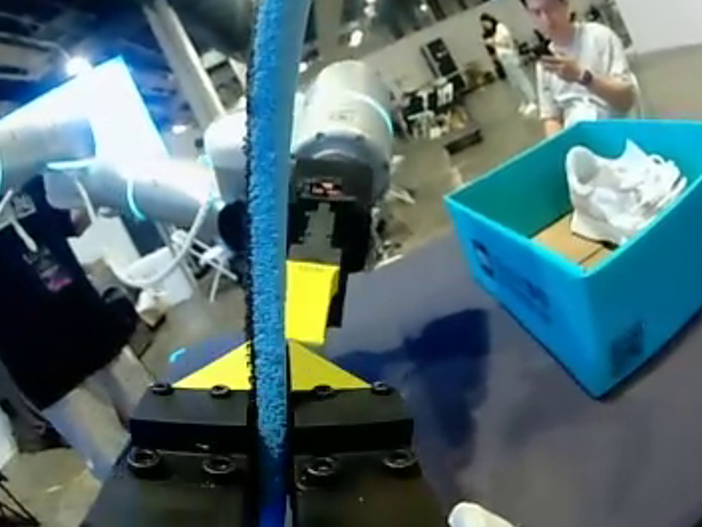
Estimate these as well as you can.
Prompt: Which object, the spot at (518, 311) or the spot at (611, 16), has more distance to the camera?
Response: the spot at (611, 16)

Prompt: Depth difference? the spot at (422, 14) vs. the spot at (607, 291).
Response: 6.08 meters

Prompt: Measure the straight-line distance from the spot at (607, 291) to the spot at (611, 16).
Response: 6.91 meters

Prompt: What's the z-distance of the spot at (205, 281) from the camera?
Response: 4.64 meters

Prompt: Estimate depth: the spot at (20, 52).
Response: 4.22 meters

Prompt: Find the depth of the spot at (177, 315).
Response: 4.10 meters

